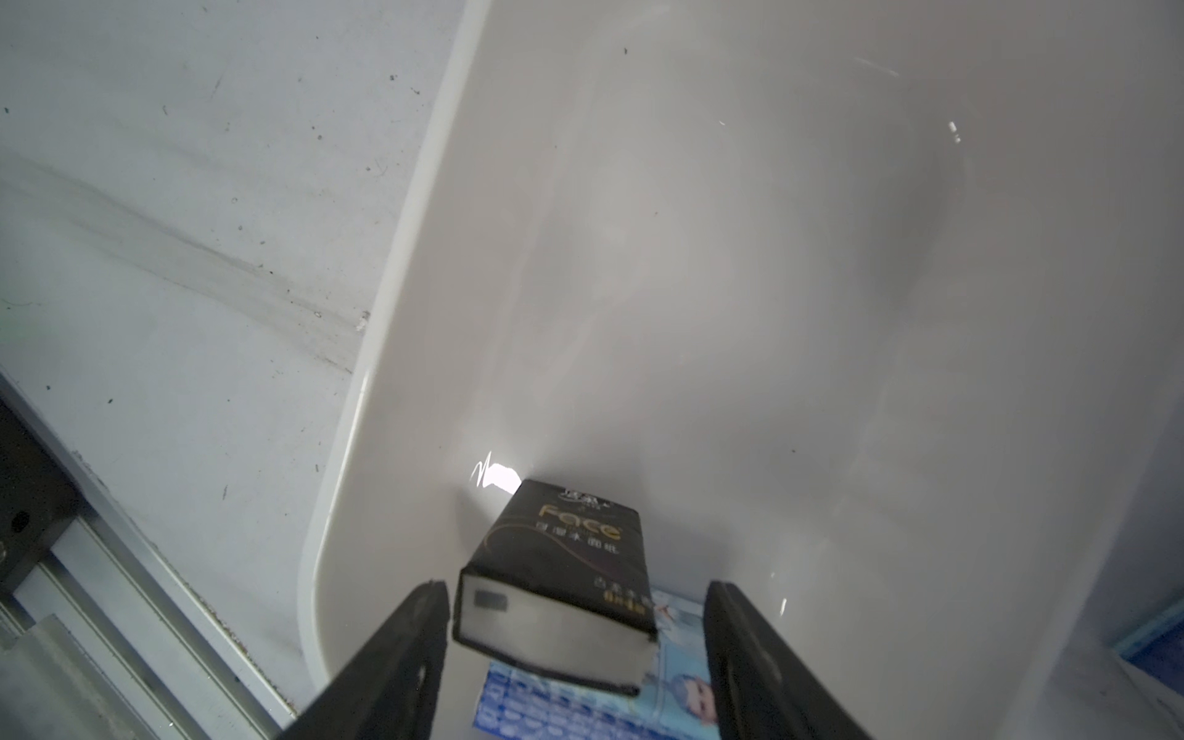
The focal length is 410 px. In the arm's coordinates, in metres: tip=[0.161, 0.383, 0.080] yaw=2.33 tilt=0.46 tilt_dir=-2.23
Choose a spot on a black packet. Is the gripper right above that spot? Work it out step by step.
Black packet: pixel (563, 557)
Where the gripper would land: (579, 606)
Gap right in the image: about -0.005 m
Gap up in the image: about 0.005 m
Image right, in the arm's axes = (cos(yaw), sin(yaw)) = (cos(2.33), sin(2.33)) = (-0.688, 0.725)
Image up, in the arm's axes = (-sin(yaw), cos(yaw)) = (-0.725, -0.688)
Move = gap right * image right + gap up * image up = -0.005 * (-0.688, 0.725) + 0.005 * (-0.725, -0.688) = (0.000, -0.007) m
Goal = tip + move = (0.161, 0.383) + (0.000, -0.007) = (0.161, 0.376) m
Length of the move = sqrt(0.000^2 + (-0.007)^2) = 0.007 m
Lined up (within 0.02 m)? 0.007 < 0.02, so yes
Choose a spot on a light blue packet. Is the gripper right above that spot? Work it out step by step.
Light blue packet: pixel (577, 705)
Where the gripper would land: (579, 606)
Gap right in the image: about -0.001 m
Gap up in the image: about -0.032 m
Image right, in the arm's axes = (cos(yaw), sin(yaw)) = (cos(2.33), sin(2.33)) = (-0.688, 0.725)
Image up, in the arm's axes = (-sin(yaw), cos(yaw)) = (-0.725, -0.688)
Move = gap right * image right + gap up * image up = -0.001 * (-0.688, 0.725) + (-0.032) * (-0.725, -0.688) = (0.024, 0.021) m
Goal = tip + move = (0.161, 0.383) + (0.024, 0.021) = (0.185, 0.404) m
Length of the move = sqrt(0.024^2 + 0.021^2) = 0.032 m
Lined up (within 0.02 m)? 0.032 >= 0.02, so no
